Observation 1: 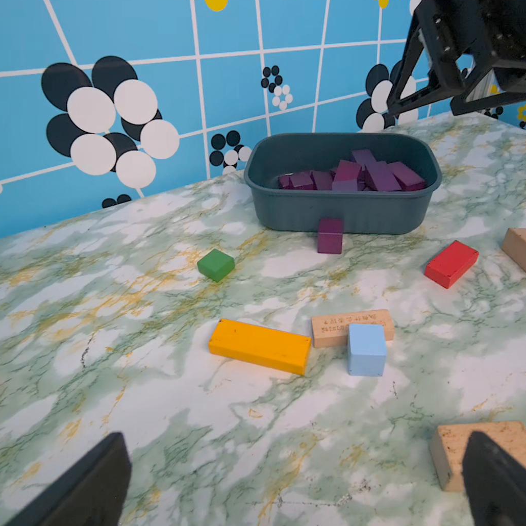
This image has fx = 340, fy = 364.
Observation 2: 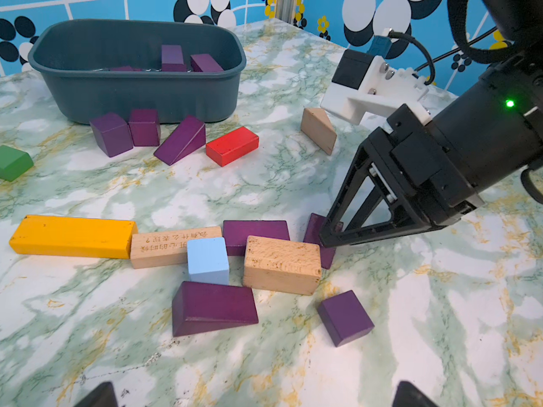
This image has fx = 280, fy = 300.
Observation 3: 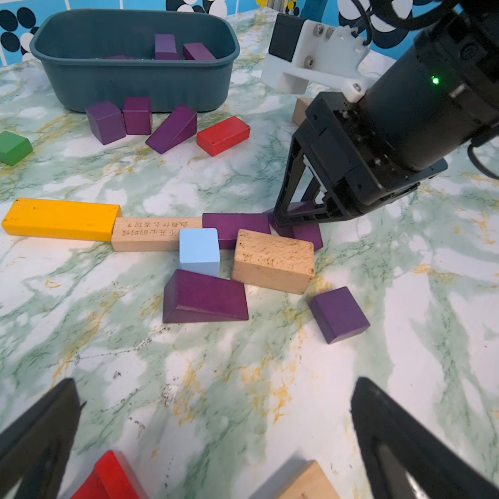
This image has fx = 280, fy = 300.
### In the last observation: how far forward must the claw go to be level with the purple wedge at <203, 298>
Approximately 3.8 in.

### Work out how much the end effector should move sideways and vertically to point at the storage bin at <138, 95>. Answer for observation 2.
5.1 in left, 3.0 in up.

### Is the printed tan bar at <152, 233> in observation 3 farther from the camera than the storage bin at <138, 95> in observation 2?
No.

